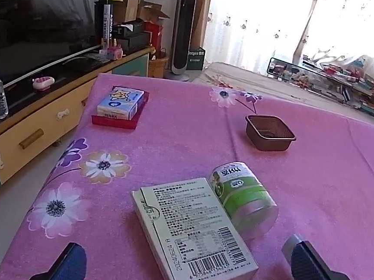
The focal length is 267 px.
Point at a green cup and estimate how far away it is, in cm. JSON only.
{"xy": [247, 199], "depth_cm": 24.4}
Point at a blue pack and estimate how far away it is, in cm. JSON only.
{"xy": [121, 102], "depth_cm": 38.7}
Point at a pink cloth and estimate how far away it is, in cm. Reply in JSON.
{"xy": [317, 193], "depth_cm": 33.4}
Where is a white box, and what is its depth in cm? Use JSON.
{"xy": [192, 238], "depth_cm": 22.3}
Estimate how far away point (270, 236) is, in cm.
27.3
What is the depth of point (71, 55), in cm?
153.4
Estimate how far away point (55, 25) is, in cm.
134.5
